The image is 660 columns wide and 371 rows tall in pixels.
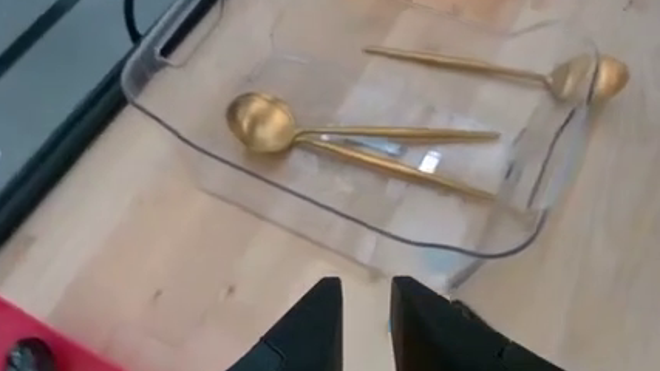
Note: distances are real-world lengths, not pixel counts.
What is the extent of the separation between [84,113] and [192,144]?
89mm

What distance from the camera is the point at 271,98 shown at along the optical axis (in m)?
0.380

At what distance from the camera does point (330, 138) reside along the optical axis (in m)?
0.400

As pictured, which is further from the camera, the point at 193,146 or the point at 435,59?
the point at 435,59

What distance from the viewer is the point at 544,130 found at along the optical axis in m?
0.399

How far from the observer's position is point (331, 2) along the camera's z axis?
47.1cm

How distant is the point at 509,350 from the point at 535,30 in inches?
17.32

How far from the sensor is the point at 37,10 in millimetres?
1667

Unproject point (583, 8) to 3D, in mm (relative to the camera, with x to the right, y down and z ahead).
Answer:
(226, -158, 462)

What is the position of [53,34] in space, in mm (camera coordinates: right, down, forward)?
(-893, -485, 1614)

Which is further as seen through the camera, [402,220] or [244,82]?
[244,82]

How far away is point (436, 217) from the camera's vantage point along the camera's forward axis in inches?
14.37

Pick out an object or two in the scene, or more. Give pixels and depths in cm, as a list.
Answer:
- dark spoon (27, 370): 29.1 cm

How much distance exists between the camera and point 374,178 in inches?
15.02

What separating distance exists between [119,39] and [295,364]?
1740 millimetres

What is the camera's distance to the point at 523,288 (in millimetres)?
338

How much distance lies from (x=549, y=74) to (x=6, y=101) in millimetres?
1578
